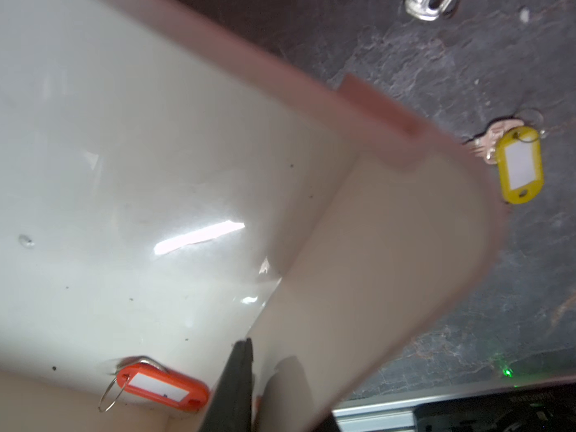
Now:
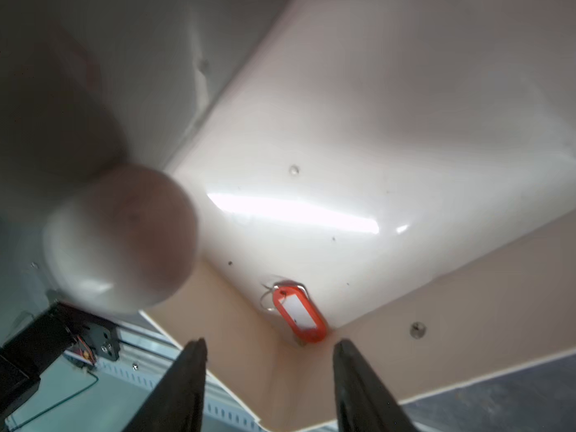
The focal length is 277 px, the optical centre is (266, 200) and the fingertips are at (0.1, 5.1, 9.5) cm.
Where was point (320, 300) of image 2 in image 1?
[175, 364]
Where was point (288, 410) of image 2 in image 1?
out of view
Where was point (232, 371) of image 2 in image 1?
out of view
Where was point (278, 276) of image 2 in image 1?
[114, 359]
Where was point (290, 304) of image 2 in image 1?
[145, 383]
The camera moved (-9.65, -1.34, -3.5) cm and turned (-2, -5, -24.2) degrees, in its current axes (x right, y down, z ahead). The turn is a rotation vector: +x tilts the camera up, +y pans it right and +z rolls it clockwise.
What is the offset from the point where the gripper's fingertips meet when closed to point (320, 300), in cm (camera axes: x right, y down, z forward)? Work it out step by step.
Same point in image 1: (175, 364)
Lens distortion: small
Without the rotation = (175, 364) rotated by (2, 5, 24.2) degrees = (148, 302)
Disparity in x = 148 − 320 = -172 px
Pixels from centre = 148 − 266 = -118 px
Depth = (focal length × move right − pixels from centre × move ahead) / disparity = (277 × (-9.65) − (-118) × (-3.5)) / (-172) = (-2673.05 − 413) / (-172) = -3086.05 / (-172) = 17.9 cm
Right of the camera ≈ 3.5 cm
Down from the camera ≈ 6.0 cm
From the fingertips = (right, down, depth) − fingertips = (3.5, 6.0, 17.9) − (0.1, 5.1, 9.5) = (3.4, 0.9, 8.4) cm
If I closed now, would that point be between the fingertips? no
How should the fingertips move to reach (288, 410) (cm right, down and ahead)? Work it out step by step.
Same point in image 1: out of view, so can't triangulate
Depth ≈ 17.3 cm
Right of the camera ≈ 1.4 cm
Down from the camera ≈ 12.2 cm
From the fingertips = (right, down, depth) − fingertips = (1.4, 12.2, 17.3) − (0.1, 5.1, 9.5) = (1.3, 7.1, 7.8) cm
If I closed now, would that point be between the fingertips? no
